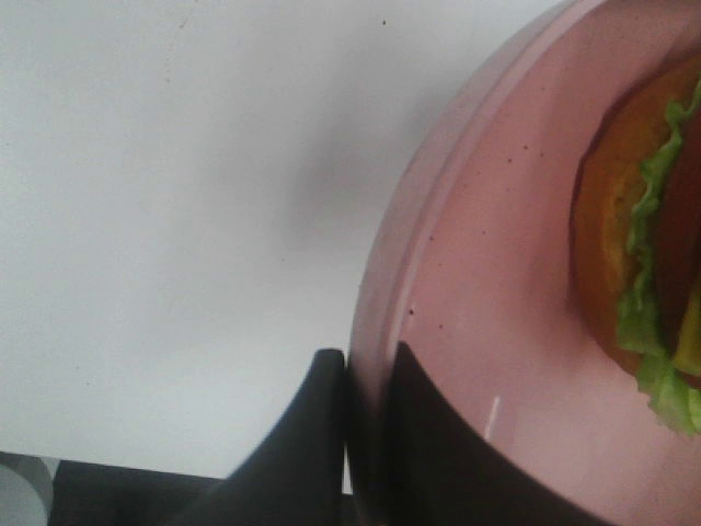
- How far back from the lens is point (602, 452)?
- 6.1 inches
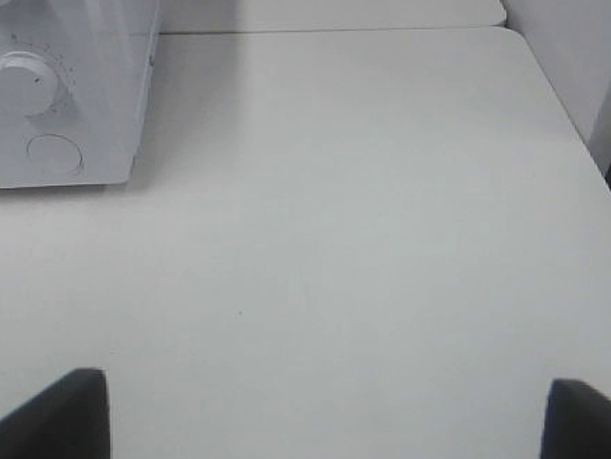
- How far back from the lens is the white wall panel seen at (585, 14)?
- 22.3 inches
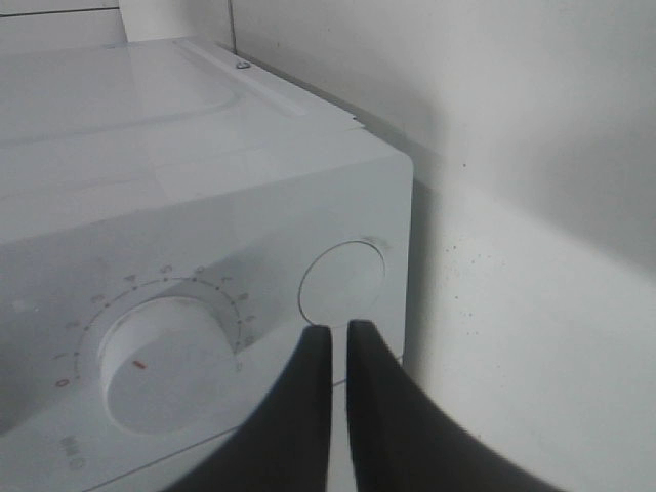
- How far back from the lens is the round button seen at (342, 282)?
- 6.9 inches
